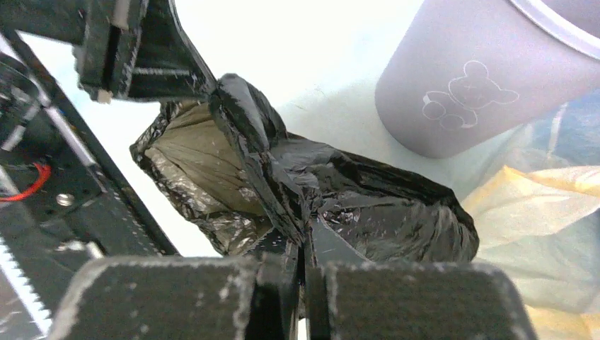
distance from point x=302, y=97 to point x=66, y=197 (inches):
13
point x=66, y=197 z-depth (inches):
14
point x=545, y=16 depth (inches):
10
